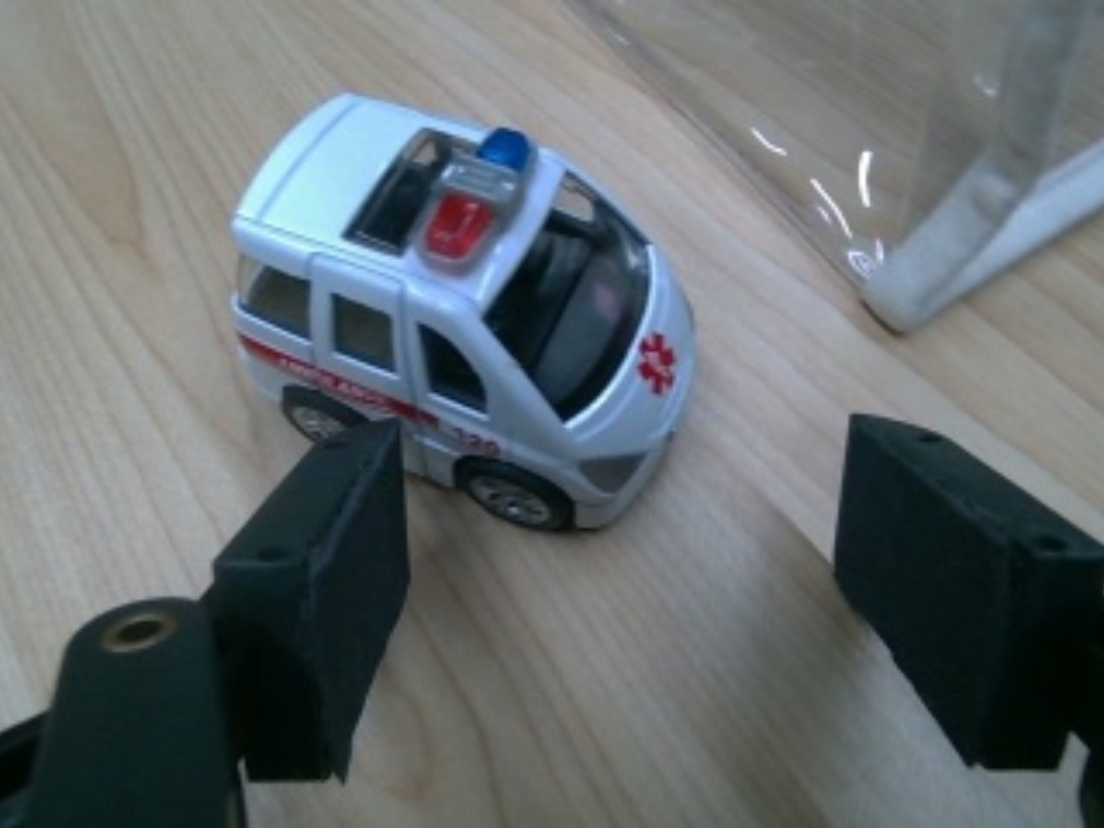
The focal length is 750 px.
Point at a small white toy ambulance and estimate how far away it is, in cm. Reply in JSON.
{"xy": [457, 301], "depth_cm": 8.8}
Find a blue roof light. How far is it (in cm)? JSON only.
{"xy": [505, 146], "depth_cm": 9.7}
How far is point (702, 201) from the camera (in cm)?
14.5
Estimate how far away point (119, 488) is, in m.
0.11
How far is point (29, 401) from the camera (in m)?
0.12
